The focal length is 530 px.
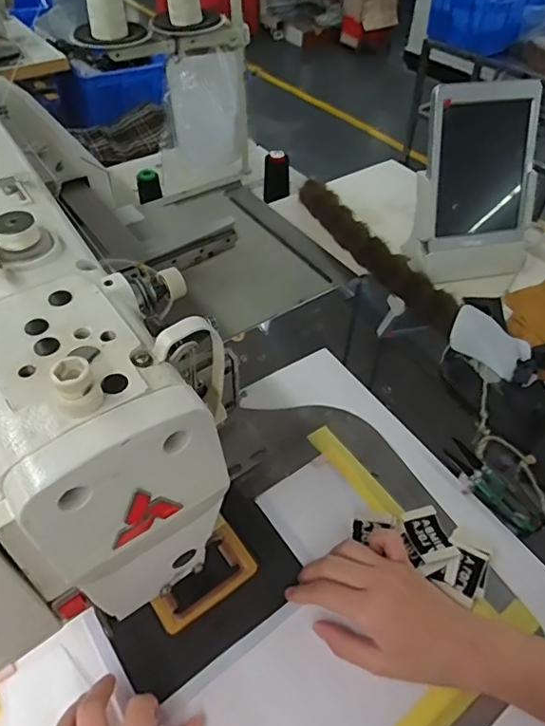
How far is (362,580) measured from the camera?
1.316ft

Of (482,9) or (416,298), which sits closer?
(416,298)

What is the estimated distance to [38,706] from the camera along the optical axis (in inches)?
15.56

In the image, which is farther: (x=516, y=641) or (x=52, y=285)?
(x=516, y=641)

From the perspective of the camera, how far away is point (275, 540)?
476 millimetres

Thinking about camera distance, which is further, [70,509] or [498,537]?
[498,537]

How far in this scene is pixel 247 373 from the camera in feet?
2.034

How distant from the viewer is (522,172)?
0.673 metres

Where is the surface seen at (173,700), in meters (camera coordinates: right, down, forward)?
(-0.072, 0.245, 0.405)

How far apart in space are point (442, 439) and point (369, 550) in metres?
0.167

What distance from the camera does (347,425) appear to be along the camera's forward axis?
0.556m

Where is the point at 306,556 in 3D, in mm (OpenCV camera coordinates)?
(29, 165, 467)

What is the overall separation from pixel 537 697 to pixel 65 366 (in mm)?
376

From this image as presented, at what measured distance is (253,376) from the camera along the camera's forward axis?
2.031 ft

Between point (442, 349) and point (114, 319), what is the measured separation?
16.84 inches

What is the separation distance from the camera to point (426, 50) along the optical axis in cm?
232.8

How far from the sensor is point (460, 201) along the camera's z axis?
0.734 meters

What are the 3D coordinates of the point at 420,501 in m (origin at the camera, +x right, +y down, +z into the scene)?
(0.139, 0.129, 0.503)

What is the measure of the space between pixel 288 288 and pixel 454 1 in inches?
83.31

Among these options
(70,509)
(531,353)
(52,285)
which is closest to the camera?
(70,509)

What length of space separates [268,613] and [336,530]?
0.288 feet

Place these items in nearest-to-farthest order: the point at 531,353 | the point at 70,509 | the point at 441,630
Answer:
the point at 70,509 < the point at 441,630 < the point at 531,353

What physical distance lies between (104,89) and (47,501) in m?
1.864
